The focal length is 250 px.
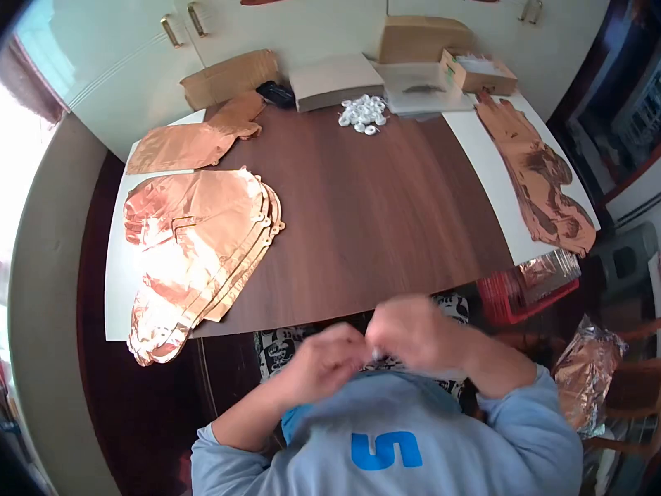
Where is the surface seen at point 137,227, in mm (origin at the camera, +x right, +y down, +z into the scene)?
(-432, -41, 444)

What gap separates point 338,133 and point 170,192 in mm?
383

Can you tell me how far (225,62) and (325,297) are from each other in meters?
0.571

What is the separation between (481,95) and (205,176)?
67.1 centimetres

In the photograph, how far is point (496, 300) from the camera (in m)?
0.643

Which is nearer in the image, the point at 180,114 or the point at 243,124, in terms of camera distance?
the point at 243,124

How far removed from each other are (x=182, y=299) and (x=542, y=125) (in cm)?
92.0

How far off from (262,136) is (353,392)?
1.781ft

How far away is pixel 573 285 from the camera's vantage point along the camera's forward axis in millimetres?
562

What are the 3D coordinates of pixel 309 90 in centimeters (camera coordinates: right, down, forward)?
(-5.1, -35.0, 48.8)

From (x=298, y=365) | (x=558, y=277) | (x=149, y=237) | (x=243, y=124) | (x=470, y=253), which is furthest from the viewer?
(x=558, y=277)

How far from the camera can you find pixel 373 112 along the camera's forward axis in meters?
0.466

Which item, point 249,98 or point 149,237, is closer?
point 149,237

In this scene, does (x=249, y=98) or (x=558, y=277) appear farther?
(x=558, y=277)

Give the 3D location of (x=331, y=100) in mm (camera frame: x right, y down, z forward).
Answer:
(0, -318, 484)

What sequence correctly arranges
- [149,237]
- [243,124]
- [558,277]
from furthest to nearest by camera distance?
1. [558,277]
2. [243,124]
3. [149,237]

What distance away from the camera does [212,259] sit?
40.0 centimetres

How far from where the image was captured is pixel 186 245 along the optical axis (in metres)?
0.411

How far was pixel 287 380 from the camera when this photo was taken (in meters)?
0.250

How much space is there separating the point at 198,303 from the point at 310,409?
0.890ft

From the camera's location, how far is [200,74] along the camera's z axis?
0.460 metres

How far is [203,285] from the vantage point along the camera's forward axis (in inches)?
15.09

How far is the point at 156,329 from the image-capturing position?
36.2cm
